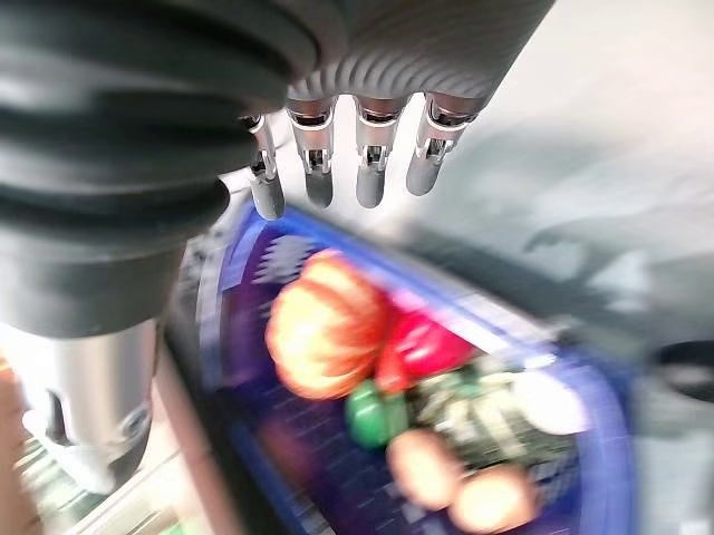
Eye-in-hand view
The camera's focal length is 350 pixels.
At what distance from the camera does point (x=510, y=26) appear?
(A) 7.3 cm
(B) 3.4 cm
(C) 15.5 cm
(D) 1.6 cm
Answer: A
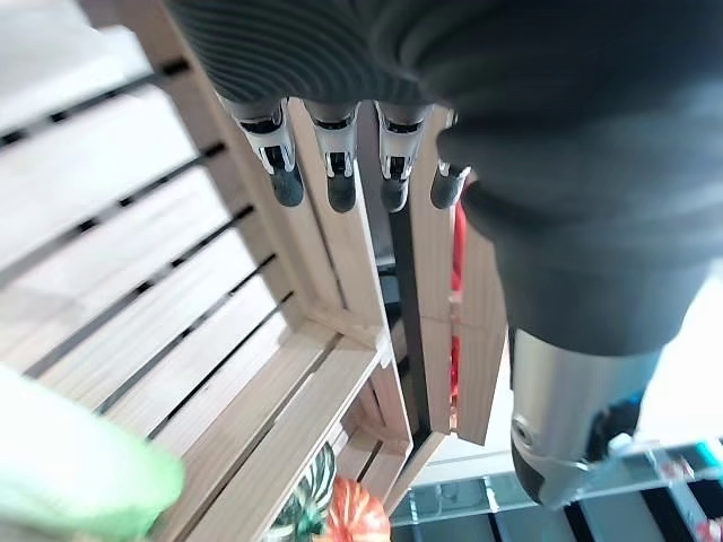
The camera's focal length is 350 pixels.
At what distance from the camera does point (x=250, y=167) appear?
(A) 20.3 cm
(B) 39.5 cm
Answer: B
